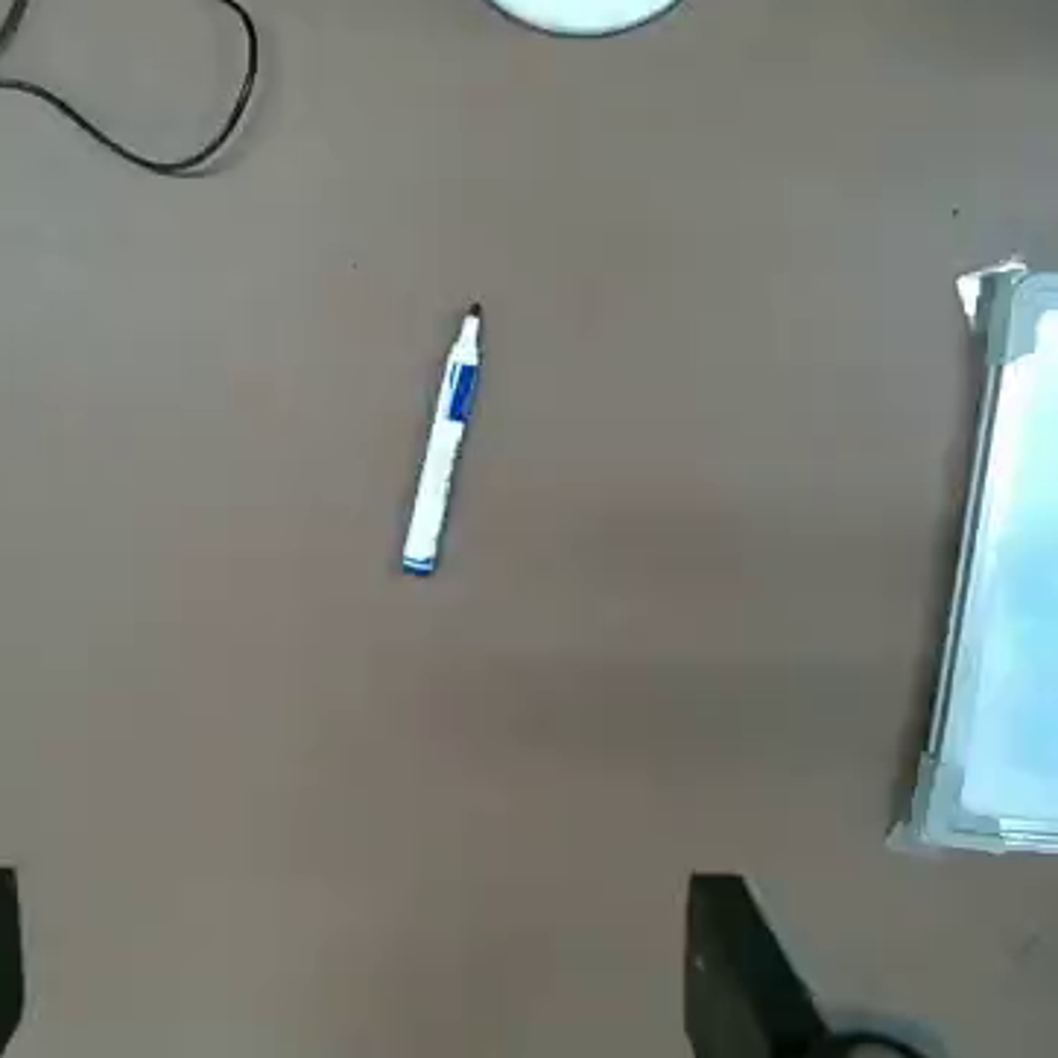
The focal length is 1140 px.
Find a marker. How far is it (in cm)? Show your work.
Position in the image: (442, 436)
Opposite edges: (416, 575), (475, 304)
Size in pixels = √((475 − 416)² + (575 − 304)²) = 277 px
Actual size ≈ 13.6 cm
Depth = focal length × actual size / size in pixels = 1140 × 13.6 / 277 = 56.0 cm
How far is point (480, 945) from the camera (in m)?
0.595
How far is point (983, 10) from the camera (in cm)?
54.6
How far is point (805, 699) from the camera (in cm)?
58.5
